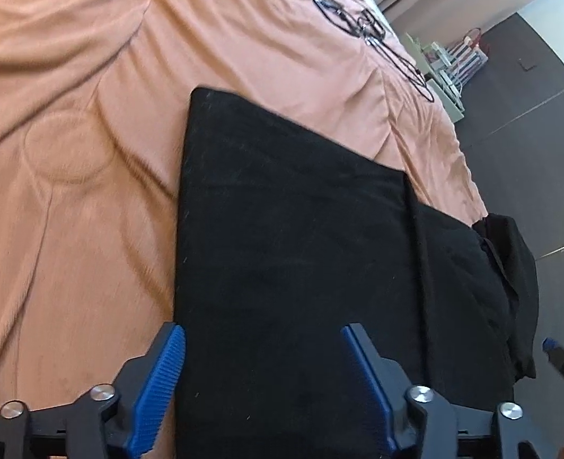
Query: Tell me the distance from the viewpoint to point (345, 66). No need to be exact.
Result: 42 centimetres
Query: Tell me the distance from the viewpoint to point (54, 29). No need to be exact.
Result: 16 centimetres
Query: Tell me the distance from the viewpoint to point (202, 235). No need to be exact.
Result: 16 centimetres
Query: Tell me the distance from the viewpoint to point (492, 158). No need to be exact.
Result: 123 centimetres
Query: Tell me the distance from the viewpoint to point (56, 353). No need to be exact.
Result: 11 centimetres
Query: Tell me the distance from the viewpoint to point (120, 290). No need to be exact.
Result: 14 centimetres
